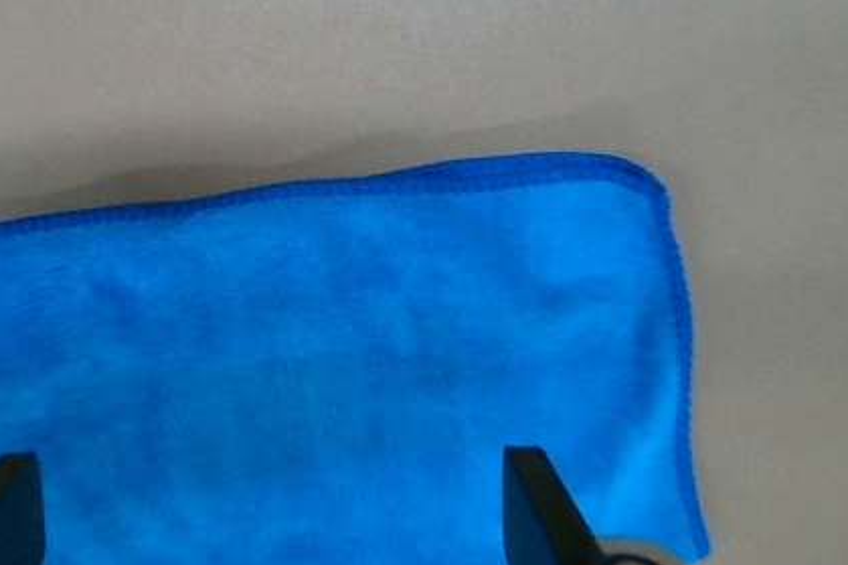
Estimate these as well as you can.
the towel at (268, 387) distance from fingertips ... 83 millimeters.
